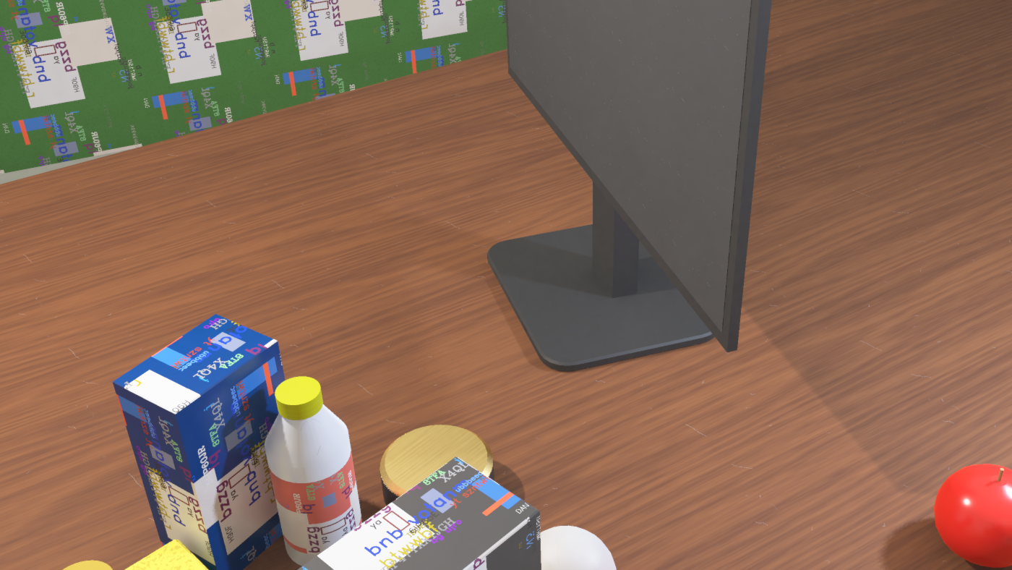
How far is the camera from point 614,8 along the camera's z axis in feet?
2.813

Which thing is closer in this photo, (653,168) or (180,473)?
(180,473)

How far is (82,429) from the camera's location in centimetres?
91.7

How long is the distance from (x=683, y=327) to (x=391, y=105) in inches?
24.11

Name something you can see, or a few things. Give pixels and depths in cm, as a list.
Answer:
- bottle (311, 471): 72.9 cm

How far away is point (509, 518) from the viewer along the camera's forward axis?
531mm

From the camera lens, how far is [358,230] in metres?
1.174

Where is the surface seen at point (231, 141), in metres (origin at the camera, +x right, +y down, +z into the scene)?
(-0.343, -0.179, 1.369)

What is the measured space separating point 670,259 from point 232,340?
1.092ft

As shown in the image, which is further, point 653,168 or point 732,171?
point 653,168

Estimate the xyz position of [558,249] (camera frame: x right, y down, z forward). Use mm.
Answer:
(53, -36, 1108)

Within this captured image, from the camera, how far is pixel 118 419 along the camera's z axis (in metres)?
0.926

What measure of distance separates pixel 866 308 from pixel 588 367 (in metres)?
0.276

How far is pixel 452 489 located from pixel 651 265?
56.7 centimetres

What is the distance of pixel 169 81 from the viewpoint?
9.372ft

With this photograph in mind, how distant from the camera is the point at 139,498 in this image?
33.29 inches

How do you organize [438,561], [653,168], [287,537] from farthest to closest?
[653,168] → [287,537] → [438,561]

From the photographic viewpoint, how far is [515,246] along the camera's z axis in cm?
111.6
